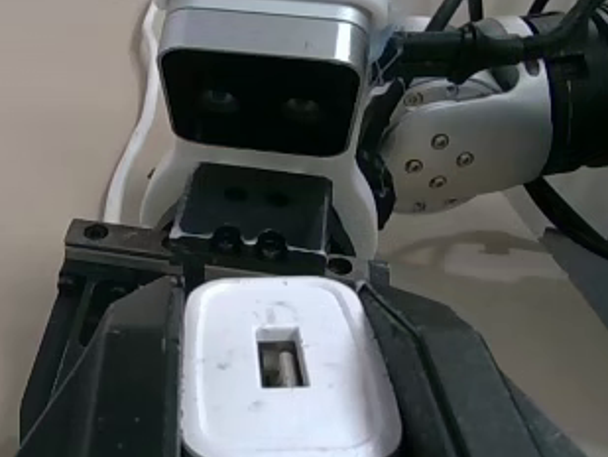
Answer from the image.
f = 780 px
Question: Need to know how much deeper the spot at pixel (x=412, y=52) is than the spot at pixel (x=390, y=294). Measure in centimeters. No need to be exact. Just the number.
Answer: 8

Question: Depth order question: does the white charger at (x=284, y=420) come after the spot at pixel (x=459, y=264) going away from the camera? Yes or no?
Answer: no

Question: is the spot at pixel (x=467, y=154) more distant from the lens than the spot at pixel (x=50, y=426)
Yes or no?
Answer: yes

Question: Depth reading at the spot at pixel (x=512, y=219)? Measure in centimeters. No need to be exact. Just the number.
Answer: 36

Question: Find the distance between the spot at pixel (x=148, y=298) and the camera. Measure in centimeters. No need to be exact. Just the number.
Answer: 9

